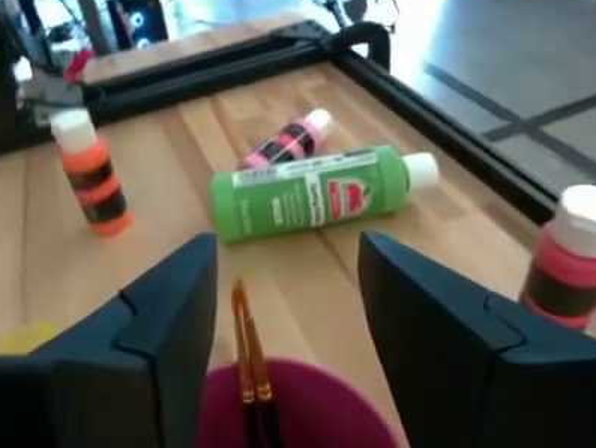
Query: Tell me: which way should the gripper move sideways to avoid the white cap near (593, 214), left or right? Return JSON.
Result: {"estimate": "left"}
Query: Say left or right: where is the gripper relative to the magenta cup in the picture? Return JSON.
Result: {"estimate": "left"}
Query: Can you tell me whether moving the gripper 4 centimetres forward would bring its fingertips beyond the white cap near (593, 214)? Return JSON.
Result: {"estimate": false}
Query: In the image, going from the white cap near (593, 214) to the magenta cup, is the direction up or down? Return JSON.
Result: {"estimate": "down"}
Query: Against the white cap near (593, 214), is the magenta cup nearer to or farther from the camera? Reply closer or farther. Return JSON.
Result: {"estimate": "closer"}
